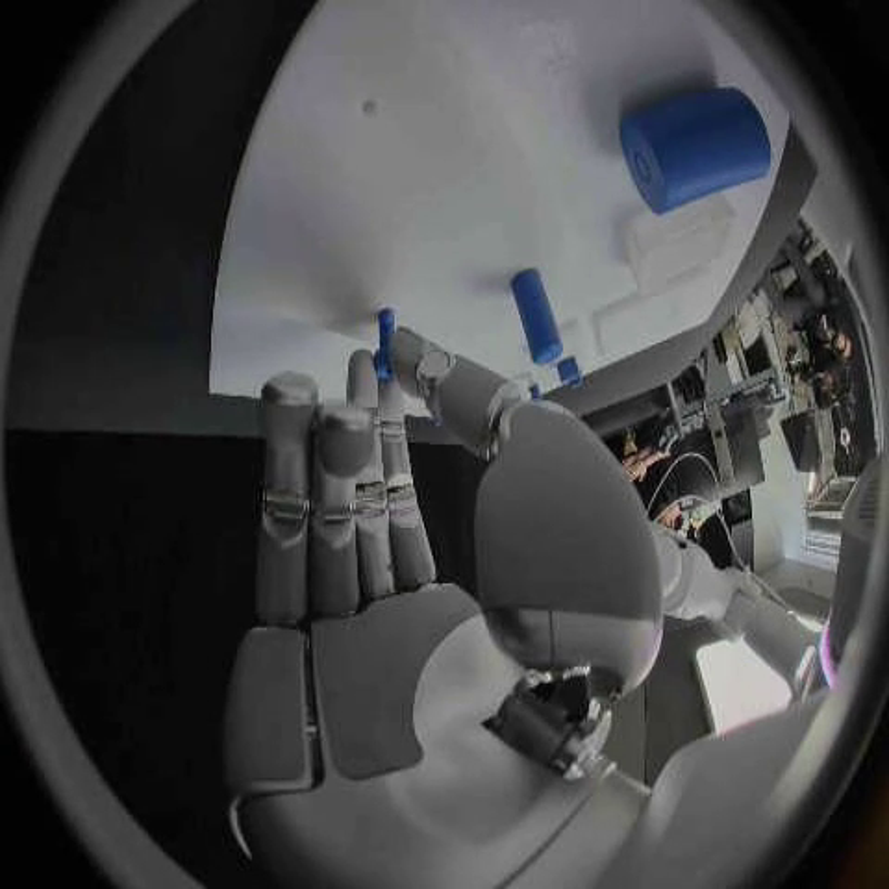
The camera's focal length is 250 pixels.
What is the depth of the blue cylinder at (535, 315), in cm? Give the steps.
Real span ≈ 4.0 cm
Endpoints: (522, 270), (550, 362)
Span in pixels = √((550 − 522)² + (362 − 270)²) = 96 px
Depth = focal length × real span ÷ span in pixels = 250 × 4.0 ÷ 96 = 10.4 cm
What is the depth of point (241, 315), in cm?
9.4
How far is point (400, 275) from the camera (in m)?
0.11
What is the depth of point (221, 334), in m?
0.10
